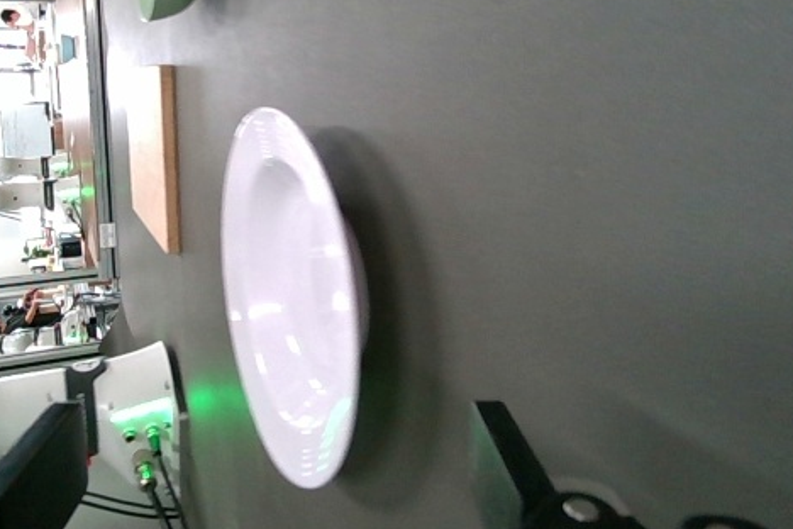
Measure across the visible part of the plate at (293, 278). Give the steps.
Physical size ≈ 20.1 cm
Edge pixels: (275, 109), (316, 485)
Size in the image = √((316 − 275)² + (485 − 109)²) = 378 px
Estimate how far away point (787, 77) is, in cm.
14.8
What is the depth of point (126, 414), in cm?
86.7
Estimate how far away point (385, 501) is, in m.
0.345
